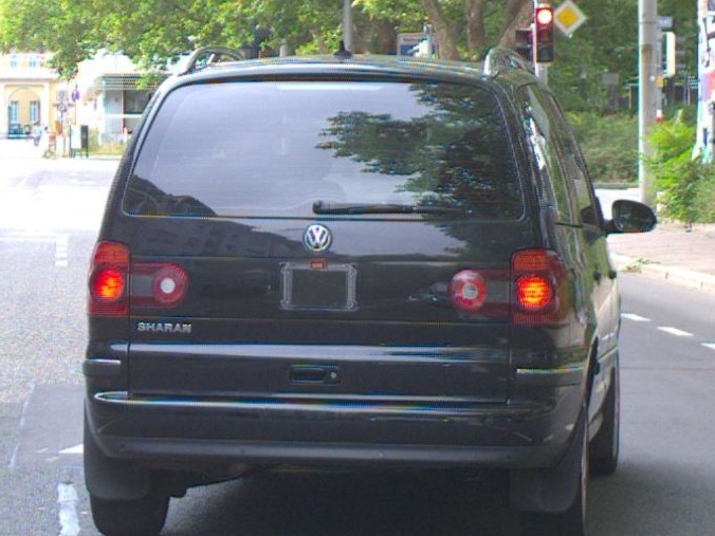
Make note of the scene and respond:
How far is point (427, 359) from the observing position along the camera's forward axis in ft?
39.0

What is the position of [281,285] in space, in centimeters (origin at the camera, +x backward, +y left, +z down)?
(-1190, 25, 6)

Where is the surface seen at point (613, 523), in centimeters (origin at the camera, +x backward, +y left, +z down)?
(-1273, -89, 88)

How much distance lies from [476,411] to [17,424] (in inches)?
252

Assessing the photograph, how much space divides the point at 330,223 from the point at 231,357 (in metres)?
0.56

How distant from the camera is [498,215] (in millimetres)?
11811

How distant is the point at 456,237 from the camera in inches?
468

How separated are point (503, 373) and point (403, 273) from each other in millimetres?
511

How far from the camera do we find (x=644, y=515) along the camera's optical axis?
14.3 m

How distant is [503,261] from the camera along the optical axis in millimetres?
11893

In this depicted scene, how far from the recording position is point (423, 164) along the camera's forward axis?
1186cm

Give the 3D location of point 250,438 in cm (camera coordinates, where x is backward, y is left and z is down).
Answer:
(-1190, 35, 55)

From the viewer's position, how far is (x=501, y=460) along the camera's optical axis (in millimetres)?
11889

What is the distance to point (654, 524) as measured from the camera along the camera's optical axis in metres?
13.9

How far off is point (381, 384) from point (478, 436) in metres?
0.36

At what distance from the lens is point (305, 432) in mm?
11857
